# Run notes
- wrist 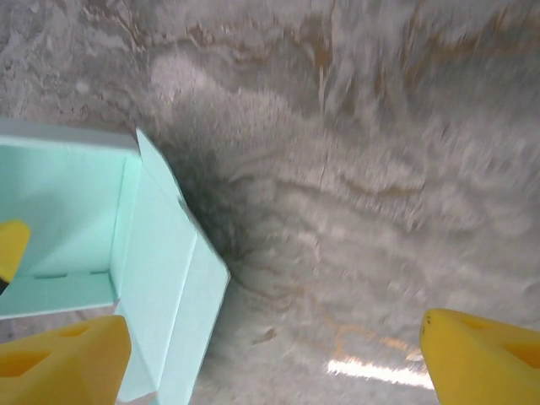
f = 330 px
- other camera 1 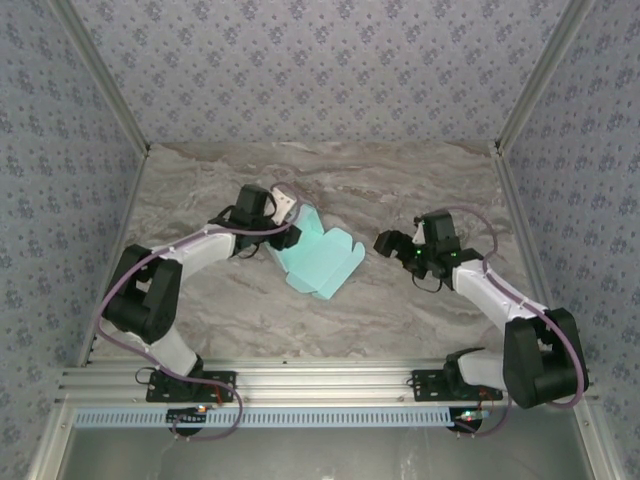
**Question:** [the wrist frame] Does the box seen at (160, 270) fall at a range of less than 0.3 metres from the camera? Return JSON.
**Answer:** {"result": true}

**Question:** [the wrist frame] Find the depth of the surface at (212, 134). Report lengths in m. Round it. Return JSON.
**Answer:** {"result_m": 0.23}

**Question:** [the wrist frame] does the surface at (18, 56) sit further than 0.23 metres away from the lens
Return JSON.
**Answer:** {"result": true}

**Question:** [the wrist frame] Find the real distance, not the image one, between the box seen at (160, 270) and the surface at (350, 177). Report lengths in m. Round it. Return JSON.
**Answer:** {"result_m": 0.14}

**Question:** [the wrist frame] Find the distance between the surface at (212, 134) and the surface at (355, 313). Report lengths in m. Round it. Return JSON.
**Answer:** {"result_m": 0.15}

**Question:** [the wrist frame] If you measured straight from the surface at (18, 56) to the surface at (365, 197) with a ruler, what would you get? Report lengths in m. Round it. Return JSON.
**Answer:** {"result_m": 0.57}

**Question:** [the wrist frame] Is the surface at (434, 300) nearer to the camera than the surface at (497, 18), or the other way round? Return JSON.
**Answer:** {"result": "surface at (497, 18)"}

